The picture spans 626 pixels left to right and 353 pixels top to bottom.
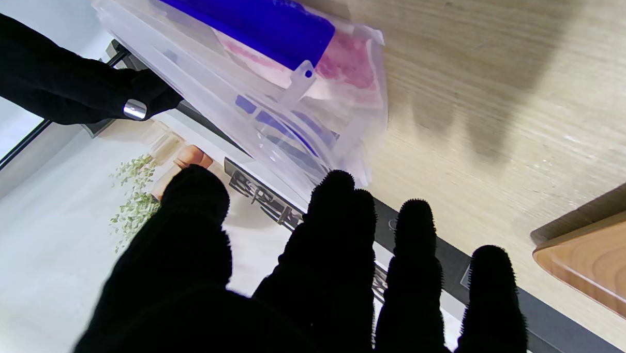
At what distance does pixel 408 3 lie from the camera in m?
0.115

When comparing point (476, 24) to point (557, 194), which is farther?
point (557, 194)

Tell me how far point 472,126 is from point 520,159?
3.2 cm

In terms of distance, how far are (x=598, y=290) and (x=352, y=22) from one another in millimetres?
259

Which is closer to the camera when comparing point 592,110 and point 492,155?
point 592,110

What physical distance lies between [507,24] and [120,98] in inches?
10.05

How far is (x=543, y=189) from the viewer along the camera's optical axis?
0.539ft

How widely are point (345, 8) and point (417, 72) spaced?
1.95 inches

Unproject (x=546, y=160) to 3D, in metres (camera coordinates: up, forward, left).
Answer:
(0.008, 0.143, -0.119)

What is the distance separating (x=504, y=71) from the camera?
11.3cm

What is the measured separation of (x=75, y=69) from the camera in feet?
0.692

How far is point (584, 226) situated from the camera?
0.166 metres

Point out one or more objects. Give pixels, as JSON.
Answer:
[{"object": "bacon", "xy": [346, 64]}, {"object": "clear box", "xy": [264, 115]}]

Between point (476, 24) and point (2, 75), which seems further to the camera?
point (2, 75)

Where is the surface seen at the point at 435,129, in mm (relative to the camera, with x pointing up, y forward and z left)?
(31, 184, -80)

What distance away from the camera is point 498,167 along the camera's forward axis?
17.4 centimetres

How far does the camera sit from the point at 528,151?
0.475 feet

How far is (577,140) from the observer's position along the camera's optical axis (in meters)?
0.120
